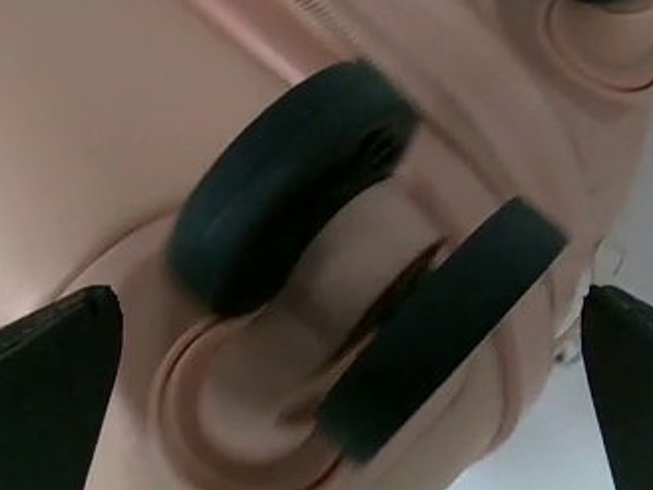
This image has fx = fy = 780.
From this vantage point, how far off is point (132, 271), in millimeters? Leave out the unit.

174

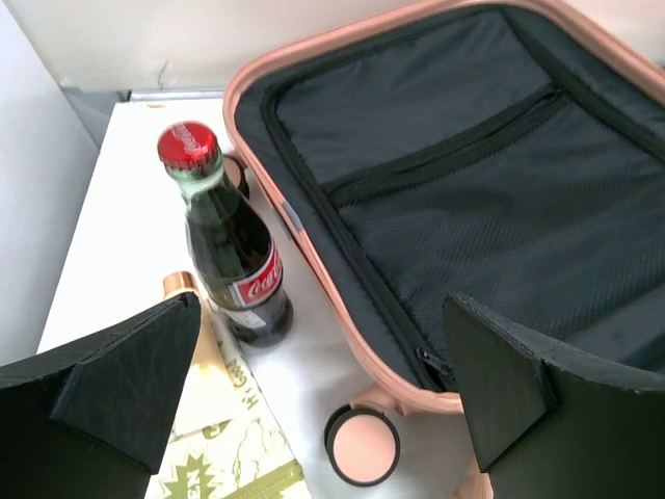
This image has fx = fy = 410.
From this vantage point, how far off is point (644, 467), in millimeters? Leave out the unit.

57

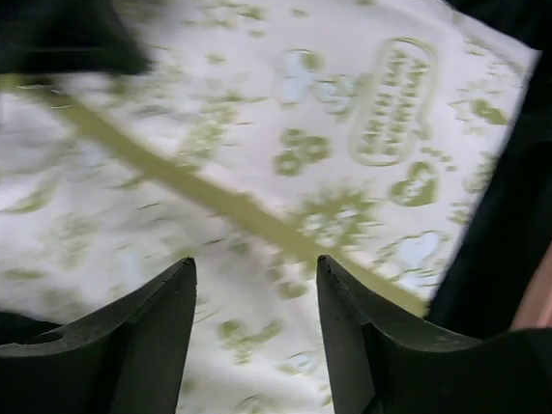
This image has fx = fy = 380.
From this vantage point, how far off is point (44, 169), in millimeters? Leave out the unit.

205

